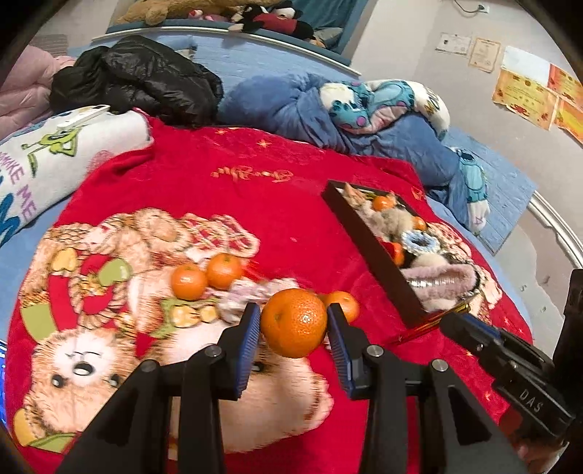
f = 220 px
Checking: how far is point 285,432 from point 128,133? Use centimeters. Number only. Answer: 49.8
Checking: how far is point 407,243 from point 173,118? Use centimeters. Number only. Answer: 65.7
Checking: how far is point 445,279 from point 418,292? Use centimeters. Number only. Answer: 4.1
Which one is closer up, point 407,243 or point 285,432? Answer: point 285,432
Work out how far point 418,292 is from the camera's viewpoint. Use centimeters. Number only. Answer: 25.8
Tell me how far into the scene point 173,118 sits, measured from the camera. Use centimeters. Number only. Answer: 48.8
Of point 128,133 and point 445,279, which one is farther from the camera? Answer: point 128,133
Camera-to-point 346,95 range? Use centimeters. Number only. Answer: 65.2
